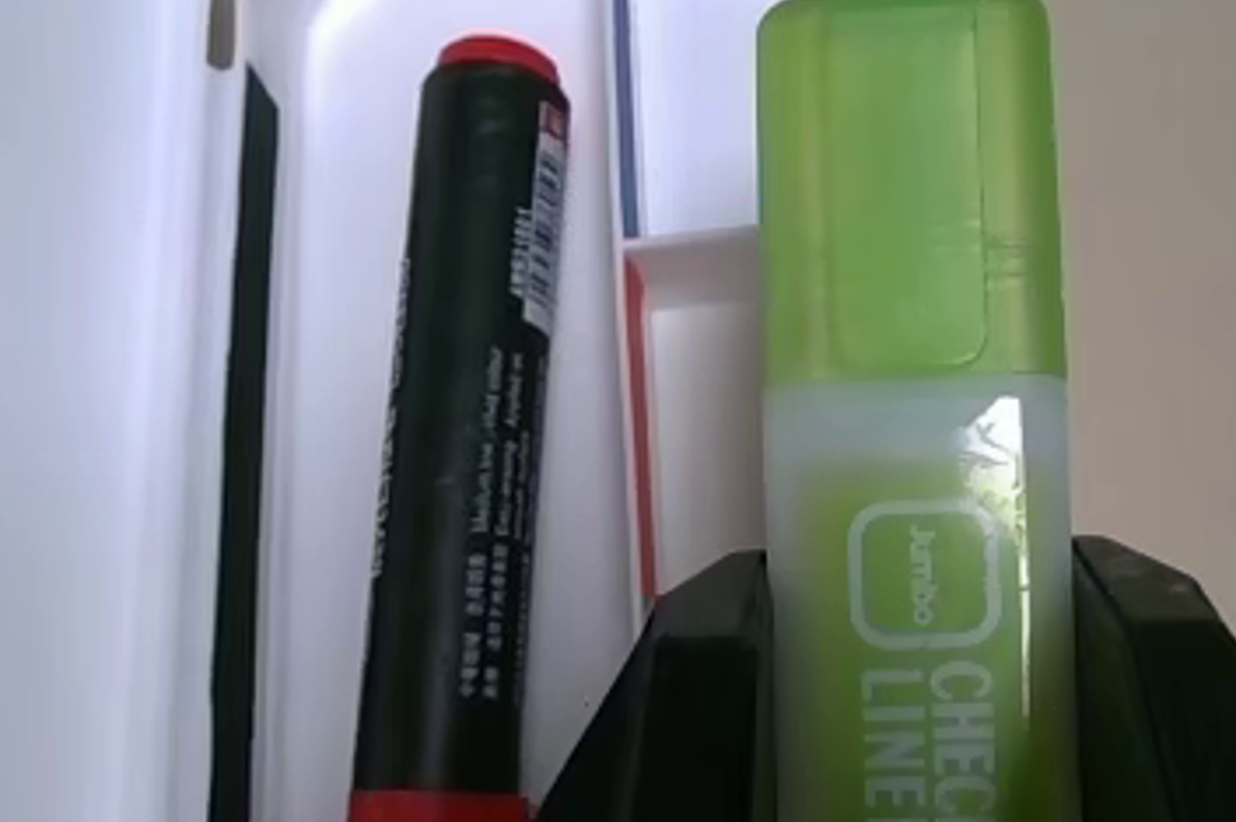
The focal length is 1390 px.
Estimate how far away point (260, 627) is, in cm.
16.2
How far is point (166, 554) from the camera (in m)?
0.157
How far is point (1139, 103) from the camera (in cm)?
18.4
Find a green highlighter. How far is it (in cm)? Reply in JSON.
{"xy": [908, 187], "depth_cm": 11.2}
